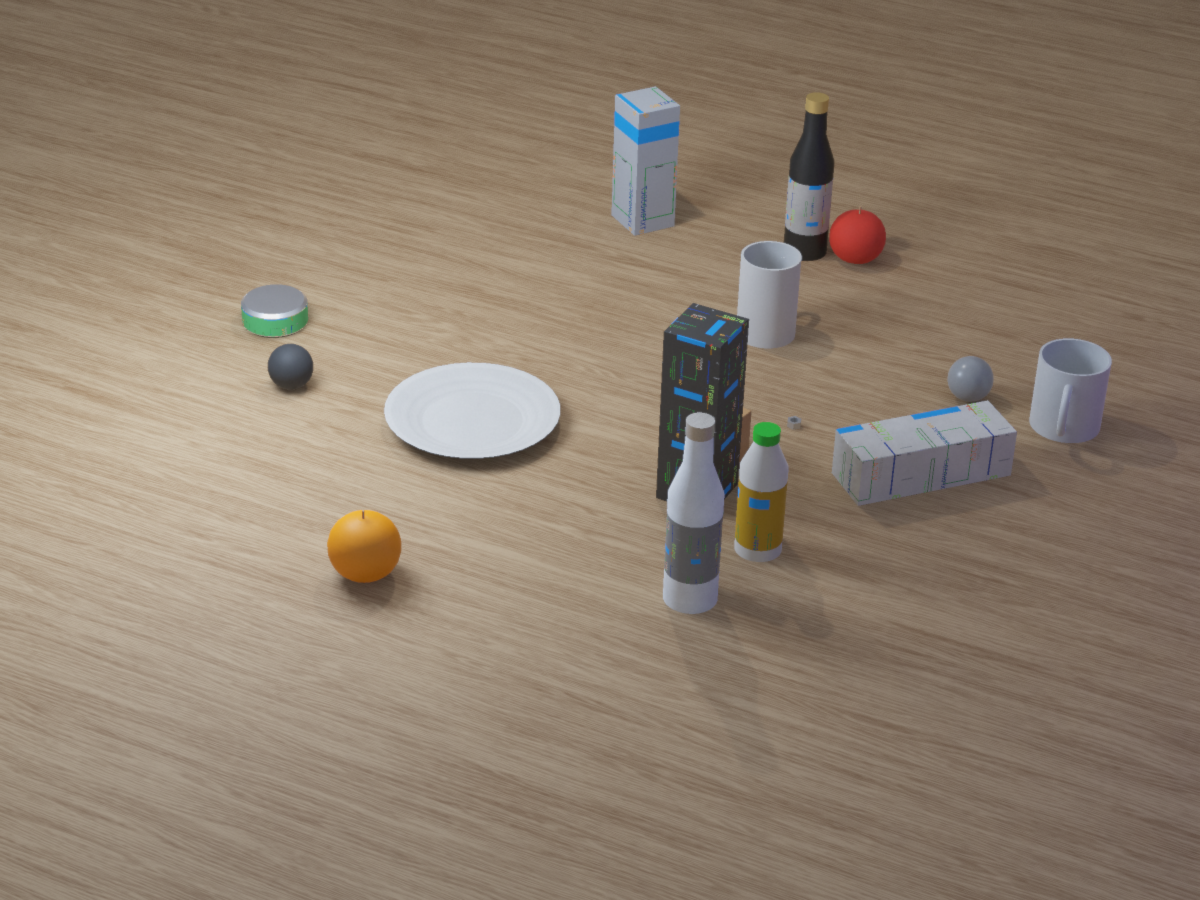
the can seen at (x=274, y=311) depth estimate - 2.99 meters
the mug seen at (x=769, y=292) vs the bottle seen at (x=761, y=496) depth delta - 0.39 meters
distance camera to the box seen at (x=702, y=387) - 2.61 meters
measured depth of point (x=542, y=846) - 2.24 meters
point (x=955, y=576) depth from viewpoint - 2.61 meters
